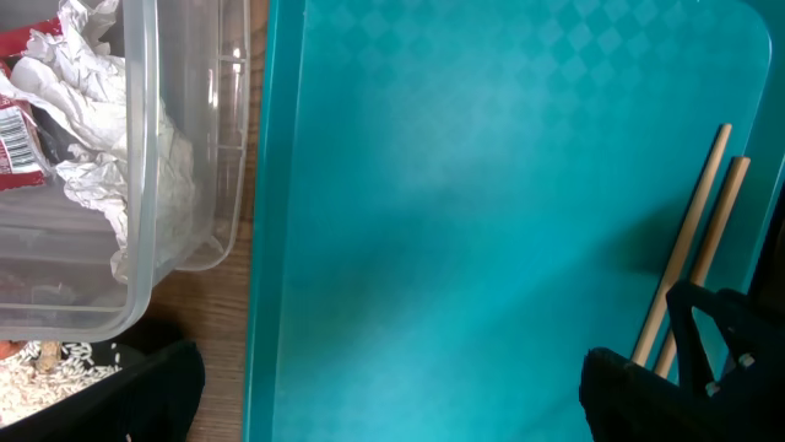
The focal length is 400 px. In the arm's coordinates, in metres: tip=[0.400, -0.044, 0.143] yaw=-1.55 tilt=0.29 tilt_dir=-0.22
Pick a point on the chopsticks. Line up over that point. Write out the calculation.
Chopsticks: at (708, 246)
Going straight down, the gripper lands at: (374, 235)
Gap right in the image: about 0.210 m
Gap up in the image: about -0.005 m
Image right, in the arm's axes = (cos(yaw), sin(yaw)) = (cos(-1.55), sin(-1.55)) = (0.021, -1.000)
Image up, in the arm's axes = (-sin(yaw), cos(yaw)) = (1.000, 0.021)
Move = gap right * image right + gap up * image up = 0.210 * (0.021, -1.000) + (-0.005) * (1.000, 0.021) = (-0.001, -0.210) m
Goal = tip + move = (0.400, -0.044) + (-0.001, -0.210) = (0.399, -0.254) m
Distance to move = sqrt((-0.001)^2 + (-0.210)^2) = 0.210 m
Already lined up (within 0.02 m)? 0.210 >= 0.02, so no
